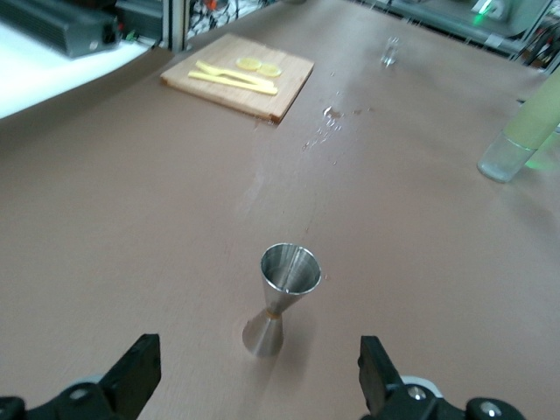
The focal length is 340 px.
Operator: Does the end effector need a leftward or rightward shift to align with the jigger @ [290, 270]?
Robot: Right.
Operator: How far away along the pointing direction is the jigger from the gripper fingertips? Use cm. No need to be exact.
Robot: 12 cm.
